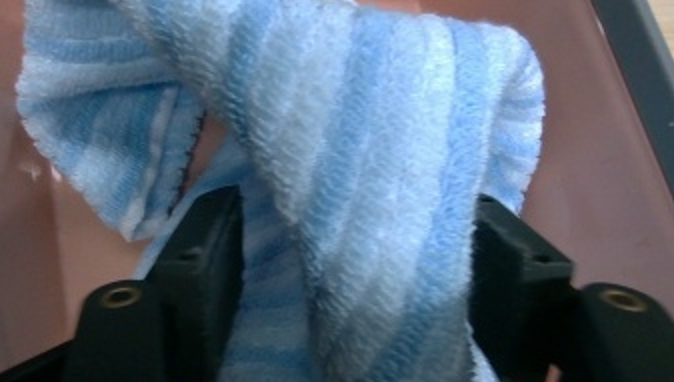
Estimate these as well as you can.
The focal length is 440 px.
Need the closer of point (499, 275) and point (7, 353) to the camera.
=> Point (499, 275).
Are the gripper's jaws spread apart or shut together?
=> Open, spread apart
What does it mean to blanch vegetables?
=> Boil briefly, then cool in ice water
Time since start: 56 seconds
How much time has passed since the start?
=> 56 seconds
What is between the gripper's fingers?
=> A striped cloth
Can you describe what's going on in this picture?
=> A blue-and-white striped cloth lies bunched and folded in a pinkish-brown tray. Two black gripper fingers reach in from the bottom of the view, one on each side of the cloth. A dark edge and a bit of light-coloured surface show at the upper right.
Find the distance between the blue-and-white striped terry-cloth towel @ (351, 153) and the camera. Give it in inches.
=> 2.8 inches.
